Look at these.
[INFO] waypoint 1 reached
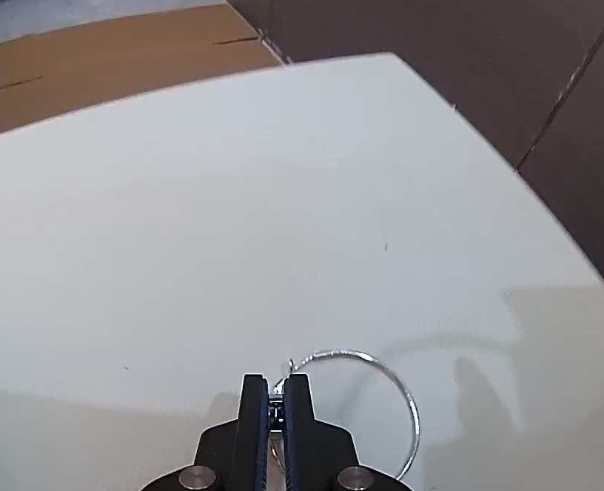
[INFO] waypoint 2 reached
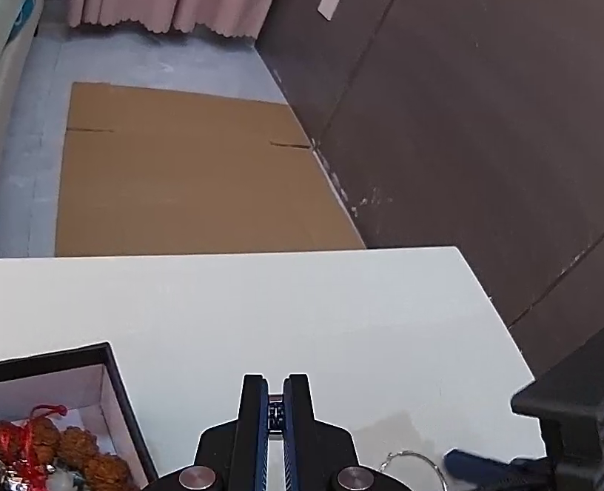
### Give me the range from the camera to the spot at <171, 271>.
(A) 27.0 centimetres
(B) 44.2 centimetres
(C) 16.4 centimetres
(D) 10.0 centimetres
(A)

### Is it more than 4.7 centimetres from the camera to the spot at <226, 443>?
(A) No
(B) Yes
(B)

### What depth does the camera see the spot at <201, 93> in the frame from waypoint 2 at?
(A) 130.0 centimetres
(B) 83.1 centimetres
(A)

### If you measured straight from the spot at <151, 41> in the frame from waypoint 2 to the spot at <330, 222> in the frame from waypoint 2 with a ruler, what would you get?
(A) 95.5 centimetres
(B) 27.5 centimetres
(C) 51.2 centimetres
(A)

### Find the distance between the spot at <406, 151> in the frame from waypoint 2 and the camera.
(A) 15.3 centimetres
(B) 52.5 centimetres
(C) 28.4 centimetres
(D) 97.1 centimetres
(D)

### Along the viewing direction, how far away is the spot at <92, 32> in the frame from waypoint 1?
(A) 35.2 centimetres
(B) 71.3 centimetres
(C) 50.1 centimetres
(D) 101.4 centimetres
(D)

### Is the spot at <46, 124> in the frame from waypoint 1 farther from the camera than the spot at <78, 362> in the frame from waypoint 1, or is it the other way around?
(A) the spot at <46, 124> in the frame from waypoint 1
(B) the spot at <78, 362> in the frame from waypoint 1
(A)

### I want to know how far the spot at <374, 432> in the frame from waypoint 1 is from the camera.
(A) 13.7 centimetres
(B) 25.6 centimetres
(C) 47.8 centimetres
(A)

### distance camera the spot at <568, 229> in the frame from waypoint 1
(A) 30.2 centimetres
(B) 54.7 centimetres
(B)

